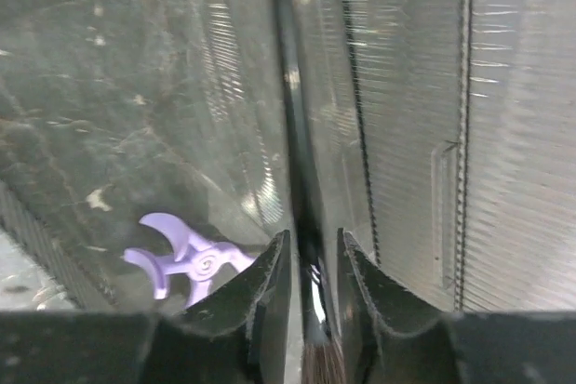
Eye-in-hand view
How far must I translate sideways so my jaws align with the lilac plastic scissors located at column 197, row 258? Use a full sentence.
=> The arm's lateral step to align the jaws with the lilac plastic scissors located at column 197, row 258 is 5.5 centimetres left.
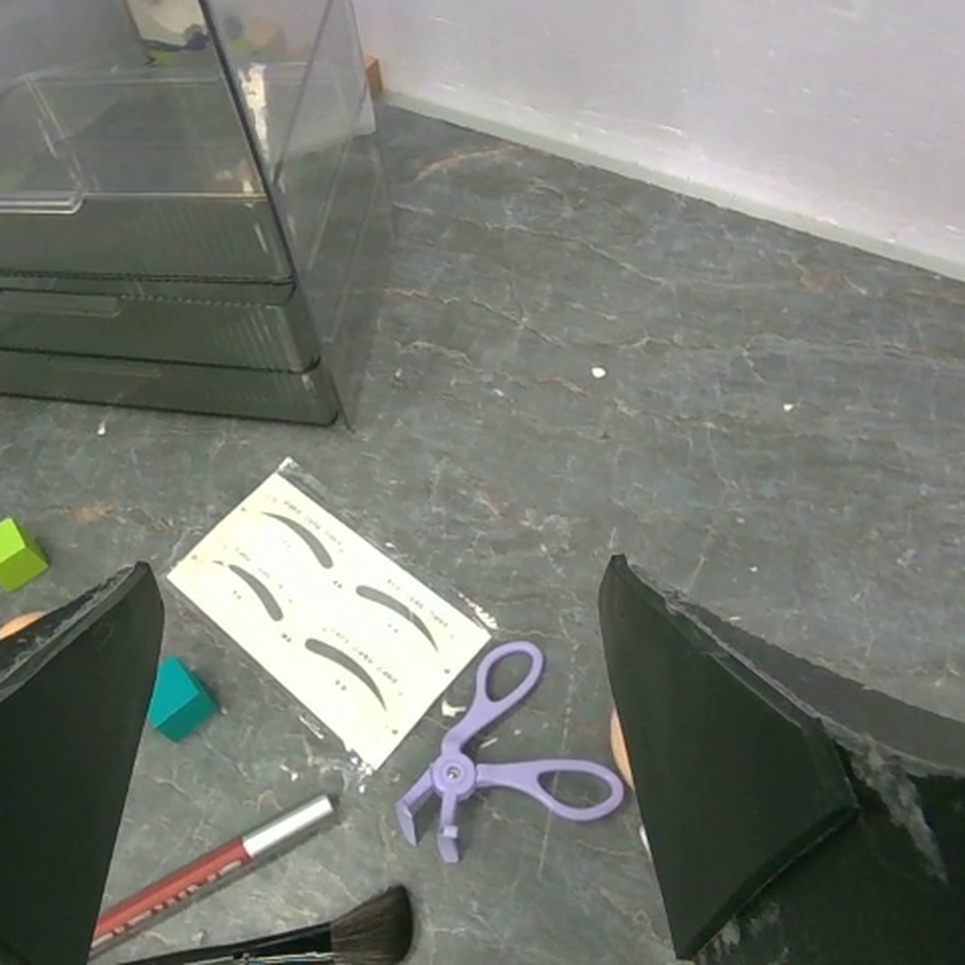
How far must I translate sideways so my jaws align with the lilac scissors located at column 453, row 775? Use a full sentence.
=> The arm's lateral step to align the jaws with the lilac scissors located at column 453, row 775 is 2.9 centimetres right.
